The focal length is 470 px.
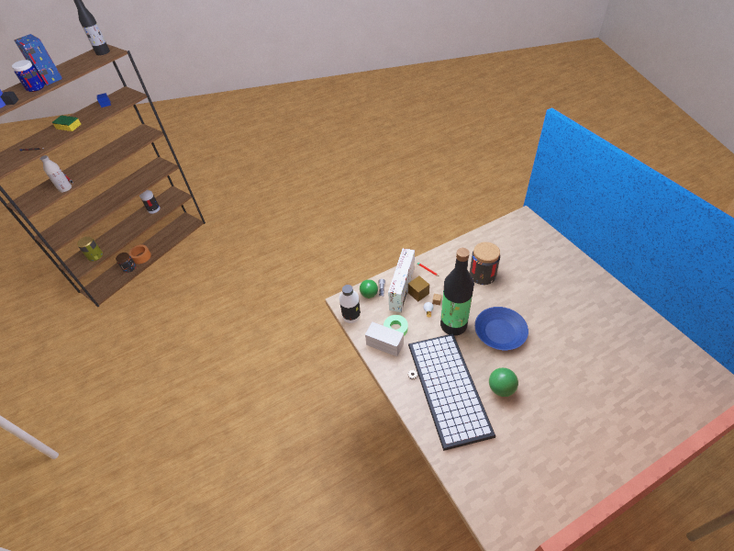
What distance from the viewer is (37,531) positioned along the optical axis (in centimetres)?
174.9

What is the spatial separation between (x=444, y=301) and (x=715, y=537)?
51.96 inches

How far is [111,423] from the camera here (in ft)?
6.59

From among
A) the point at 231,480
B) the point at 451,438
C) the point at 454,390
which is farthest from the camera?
the point at 231,480

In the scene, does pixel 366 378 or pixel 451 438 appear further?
pixel 366 378

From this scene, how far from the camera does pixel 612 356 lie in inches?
49.17

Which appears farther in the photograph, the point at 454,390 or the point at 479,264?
the point at 479,264

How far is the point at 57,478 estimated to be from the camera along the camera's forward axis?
73.67 inches

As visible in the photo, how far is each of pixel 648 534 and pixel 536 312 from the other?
3.113 feet

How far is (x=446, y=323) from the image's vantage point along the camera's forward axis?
1.30 meters

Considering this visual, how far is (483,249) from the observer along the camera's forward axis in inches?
54.16

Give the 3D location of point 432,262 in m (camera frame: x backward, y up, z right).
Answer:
(-1.508, 0.043, 0.210)

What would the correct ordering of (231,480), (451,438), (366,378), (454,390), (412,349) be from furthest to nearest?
1. (366,378)
2. (231,480)
3. (412,349)
4. (454,390)
5. (451,438)

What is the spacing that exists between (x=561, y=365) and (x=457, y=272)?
389 millimetres

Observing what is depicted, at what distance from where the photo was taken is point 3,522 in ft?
5.83

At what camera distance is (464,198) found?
110.09 inches

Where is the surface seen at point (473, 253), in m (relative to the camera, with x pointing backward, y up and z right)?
(-1.379, 0.063, 0.313)

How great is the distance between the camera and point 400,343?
50.37 inches

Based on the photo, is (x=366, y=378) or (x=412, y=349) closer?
(x=412, y=349)

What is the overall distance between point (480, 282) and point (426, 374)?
0.36m

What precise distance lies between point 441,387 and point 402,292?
288 mm

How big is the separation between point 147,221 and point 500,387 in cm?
211.5

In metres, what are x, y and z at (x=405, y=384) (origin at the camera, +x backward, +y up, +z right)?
(-1.236, -0.285, 0.102)
